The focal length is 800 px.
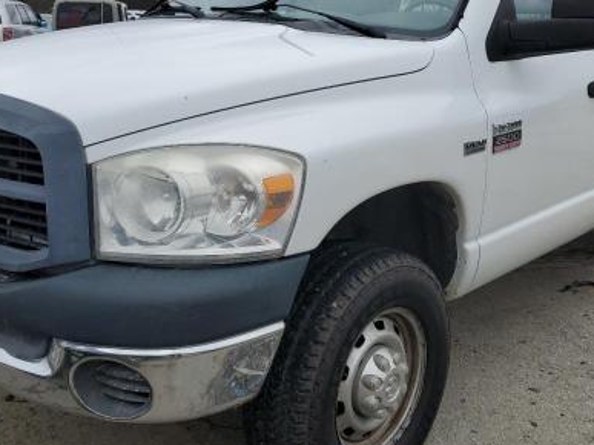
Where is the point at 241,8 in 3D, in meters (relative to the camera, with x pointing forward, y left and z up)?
(3.15, 0.22, 0.85)

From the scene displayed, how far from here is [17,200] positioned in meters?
1.99

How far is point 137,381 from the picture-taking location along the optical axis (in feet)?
6.40

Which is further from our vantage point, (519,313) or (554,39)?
(519,313)

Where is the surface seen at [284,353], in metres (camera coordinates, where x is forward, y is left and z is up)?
(2.13, 0.03, -0.35)

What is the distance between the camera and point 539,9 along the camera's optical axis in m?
3.23

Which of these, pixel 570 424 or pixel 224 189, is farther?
pixel 570 424

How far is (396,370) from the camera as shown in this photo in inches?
97.7

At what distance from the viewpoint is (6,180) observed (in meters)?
2.01

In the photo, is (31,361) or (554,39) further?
(554,39)

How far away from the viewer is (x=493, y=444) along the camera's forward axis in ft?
9.44

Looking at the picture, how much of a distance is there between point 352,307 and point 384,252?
0.24 m

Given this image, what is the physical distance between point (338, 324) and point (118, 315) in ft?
1.99

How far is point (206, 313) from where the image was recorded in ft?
6.16

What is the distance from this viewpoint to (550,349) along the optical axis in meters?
3.68

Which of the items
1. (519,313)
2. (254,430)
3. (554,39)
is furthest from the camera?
(519,313)

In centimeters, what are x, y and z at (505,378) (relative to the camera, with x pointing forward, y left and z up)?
(338, -87, -65)

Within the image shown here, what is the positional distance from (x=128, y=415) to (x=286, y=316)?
0.46m

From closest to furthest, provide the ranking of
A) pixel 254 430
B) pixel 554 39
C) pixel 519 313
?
pixel 254 430
pixel 554 39
pixel 519 313

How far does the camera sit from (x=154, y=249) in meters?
1.90

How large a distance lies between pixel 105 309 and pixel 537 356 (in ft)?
7.69

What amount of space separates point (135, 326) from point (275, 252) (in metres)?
0.38

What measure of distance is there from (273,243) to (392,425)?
3.02 feet
